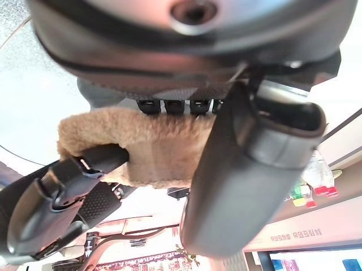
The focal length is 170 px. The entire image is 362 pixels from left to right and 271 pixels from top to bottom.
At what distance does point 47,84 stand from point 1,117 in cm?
34.2

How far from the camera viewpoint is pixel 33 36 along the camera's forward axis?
1.768 ft

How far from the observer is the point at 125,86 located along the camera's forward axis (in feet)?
0.224

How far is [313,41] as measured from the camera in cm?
5.0

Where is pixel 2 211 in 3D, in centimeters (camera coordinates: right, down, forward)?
(-19.3, 6.9, 17.3)

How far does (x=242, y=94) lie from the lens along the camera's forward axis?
60 mm

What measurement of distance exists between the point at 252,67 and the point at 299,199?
0.579m

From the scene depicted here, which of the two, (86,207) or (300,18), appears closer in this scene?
(300,18)

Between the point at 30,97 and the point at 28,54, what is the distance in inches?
8.52

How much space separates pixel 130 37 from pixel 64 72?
0.801 m

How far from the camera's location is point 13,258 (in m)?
0.150

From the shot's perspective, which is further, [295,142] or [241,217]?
[241,217]

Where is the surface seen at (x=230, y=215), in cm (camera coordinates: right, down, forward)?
(1.8, 3.2, 7.7)

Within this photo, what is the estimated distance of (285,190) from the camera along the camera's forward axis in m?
0.065

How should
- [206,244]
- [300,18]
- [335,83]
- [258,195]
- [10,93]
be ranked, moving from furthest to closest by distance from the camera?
[10,93] → [335,83] → [206,244] → [258,195] → [300,18]

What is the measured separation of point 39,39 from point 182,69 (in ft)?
0.147

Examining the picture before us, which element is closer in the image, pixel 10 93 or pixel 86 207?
pixel 86 207

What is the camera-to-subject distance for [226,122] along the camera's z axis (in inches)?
2.47

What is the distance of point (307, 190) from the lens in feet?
1.755

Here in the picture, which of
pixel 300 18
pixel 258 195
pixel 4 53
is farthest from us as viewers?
pixel 4 53

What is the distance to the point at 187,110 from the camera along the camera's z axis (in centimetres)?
11.8

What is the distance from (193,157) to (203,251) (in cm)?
6.2

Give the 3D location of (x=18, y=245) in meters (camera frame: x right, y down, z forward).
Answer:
(-0.140, 0.083, 0.137)
